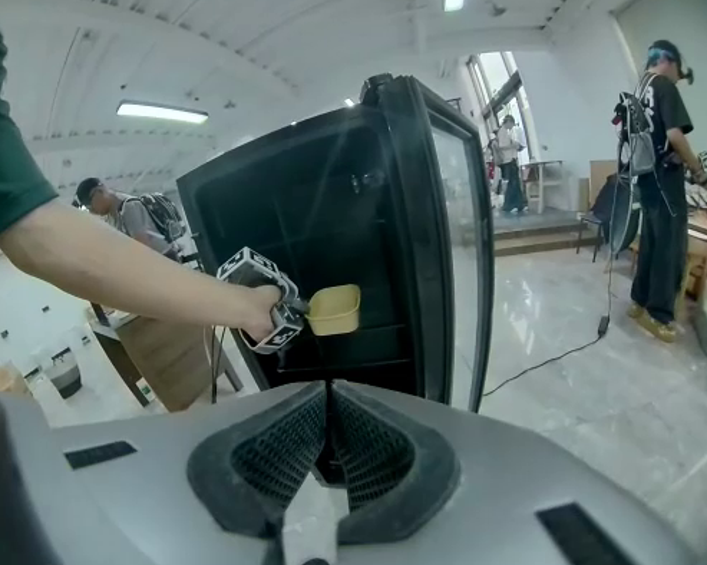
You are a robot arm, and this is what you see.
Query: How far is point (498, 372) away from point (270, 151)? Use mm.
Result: Approximately 1336 millimetres
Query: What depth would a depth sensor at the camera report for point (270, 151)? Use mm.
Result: Approximately 273 millimetres
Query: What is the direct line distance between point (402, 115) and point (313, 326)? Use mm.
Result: Approximately 384 millimetres
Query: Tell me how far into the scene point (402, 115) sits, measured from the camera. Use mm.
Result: Approximately 210 millimetres
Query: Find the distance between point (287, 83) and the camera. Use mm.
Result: Approximately 2298 millimetres
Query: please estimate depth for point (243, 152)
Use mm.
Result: Approximately 272 millimetres
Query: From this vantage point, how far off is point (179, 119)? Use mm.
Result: Approximately 1703 millimetres
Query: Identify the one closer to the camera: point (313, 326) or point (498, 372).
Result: Point (313, 326)
